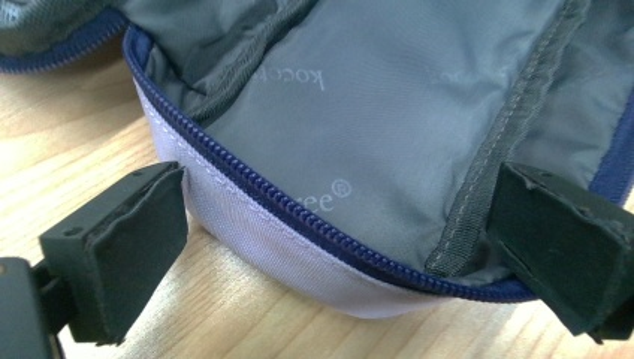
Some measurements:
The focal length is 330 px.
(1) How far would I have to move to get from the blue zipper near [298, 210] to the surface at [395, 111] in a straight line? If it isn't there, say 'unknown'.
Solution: Straight line: 6.9 centimetres.
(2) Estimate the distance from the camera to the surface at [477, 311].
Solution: About 10.7 centimetres.
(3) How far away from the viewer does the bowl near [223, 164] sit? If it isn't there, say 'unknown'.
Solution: unknown
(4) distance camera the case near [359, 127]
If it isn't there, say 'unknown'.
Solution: Looks like 11.3 centimetres.
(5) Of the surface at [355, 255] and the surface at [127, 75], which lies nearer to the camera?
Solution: The surface at [355, 255] is closer to the camera.
